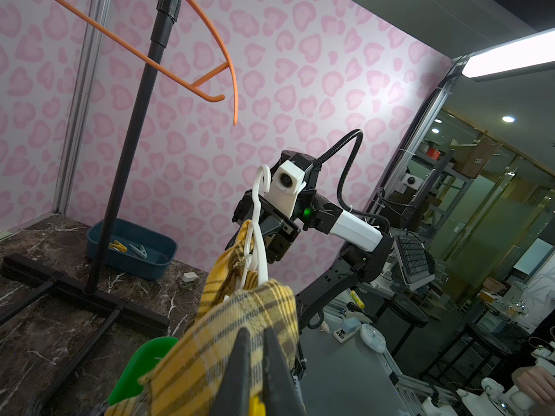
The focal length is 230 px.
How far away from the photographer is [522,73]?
560 millimetres

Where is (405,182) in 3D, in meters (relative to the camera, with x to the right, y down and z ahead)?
(0.421, -0.080, 0.820)

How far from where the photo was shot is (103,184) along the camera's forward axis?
2.474 ft

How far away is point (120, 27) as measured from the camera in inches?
24.84

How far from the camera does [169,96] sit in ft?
2.286

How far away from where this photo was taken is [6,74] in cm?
44.3

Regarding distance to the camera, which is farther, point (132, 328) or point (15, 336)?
point (132, 328)

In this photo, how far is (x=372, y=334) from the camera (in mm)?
927

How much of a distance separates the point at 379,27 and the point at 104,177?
977mm

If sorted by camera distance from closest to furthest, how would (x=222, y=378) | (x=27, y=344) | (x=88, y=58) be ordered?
(x=222, y=378) < (x=27, y=344) < (x=88, y=58)

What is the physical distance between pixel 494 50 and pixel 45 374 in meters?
1.144

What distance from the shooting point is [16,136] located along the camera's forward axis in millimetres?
513

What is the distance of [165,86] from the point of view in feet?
2.251

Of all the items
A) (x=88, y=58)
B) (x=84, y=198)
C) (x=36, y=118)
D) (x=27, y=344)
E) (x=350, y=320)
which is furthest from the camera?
(x=350, y=320)

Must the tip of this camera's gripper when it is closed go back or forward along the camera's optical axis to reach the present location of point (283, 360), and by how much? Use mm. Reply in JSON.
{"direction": "back", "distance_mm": 21}

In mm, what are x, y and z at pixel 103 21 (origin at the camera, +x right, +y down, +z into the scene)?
(-492, -494, 611)

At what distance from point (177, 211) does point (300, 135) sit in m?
0.499

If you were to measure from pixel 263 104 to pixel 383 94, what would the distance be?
383mm

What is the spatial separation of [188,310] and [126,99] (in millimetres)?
631

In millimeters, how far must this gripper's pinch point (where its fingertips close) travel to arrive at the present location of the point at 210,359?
30

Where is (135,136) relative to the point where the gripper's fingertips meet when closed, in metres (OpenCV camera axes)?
(-0.259, -0.176, 0.317)

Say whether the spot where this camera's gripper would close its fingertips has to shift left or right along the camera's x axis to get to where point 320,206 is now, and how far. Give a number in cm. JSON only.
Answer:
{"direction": "right", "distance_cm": 8.6}

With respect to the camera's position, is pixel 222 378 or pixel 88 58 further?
pixel 88 58

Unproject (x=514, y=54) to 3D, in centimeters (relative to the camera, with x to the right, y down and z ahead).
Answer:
(52.5, -32.2, 57.3)

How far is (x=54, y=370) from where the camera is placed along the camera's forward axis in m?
0.376

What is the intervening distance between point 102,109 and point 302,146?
25.63 inches
